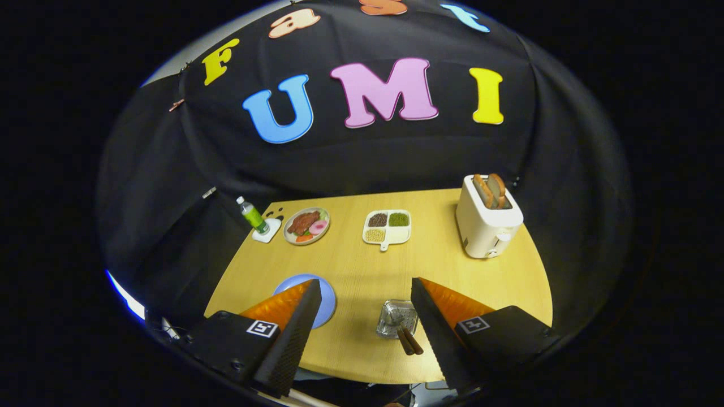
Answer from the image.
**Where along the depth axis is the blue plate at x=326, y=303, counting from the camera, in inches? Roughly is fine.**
The blue plate at x=326, y=303 has a depth from the camera of 17 inches.

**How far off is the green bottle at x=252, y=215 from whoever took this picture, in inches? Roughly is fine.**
From where the picture was taken, the green bottle at x=252, y=215 is about 26 inches away.

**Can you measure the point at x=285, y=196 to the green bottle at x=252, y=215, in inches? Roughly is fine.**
Going straight from the point at x=285, y=196 to the green bottle at x=252, y=215 covers 12 inches.

